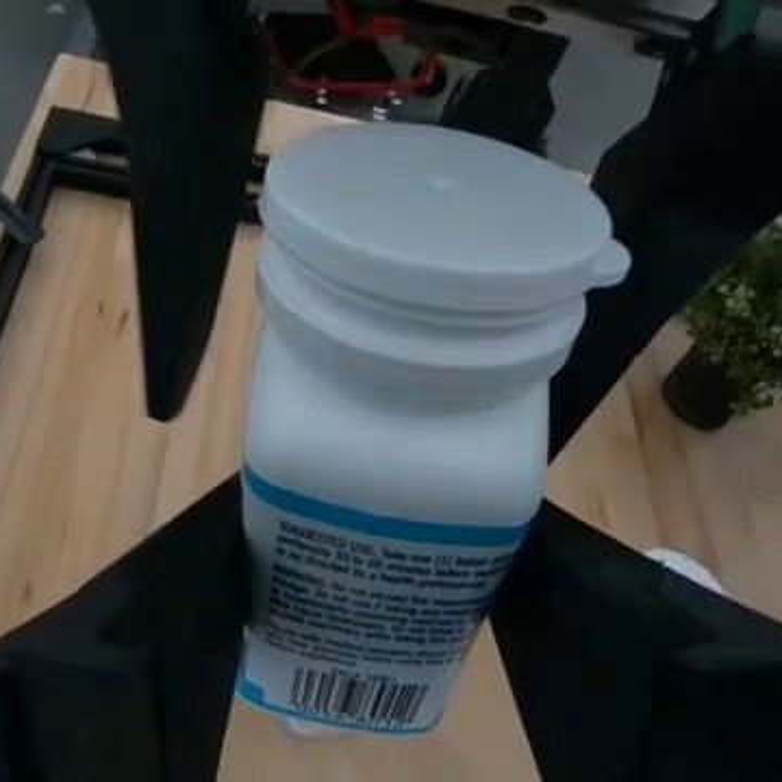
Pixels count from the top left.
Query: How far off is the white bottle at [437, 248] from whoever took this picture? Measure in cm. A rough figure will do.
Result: 7cm from the camera.
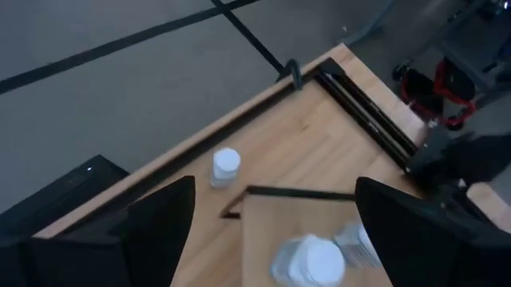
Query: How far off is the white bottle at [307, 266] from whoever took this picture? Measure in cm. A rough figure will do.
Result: 23cm from the camera.
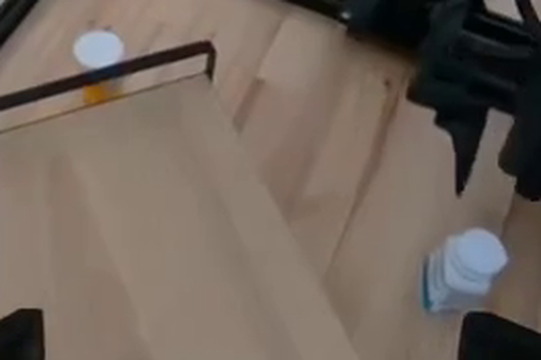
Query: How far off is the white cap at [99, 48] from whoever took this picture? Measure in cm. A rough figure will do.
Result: 60cm from the camera.
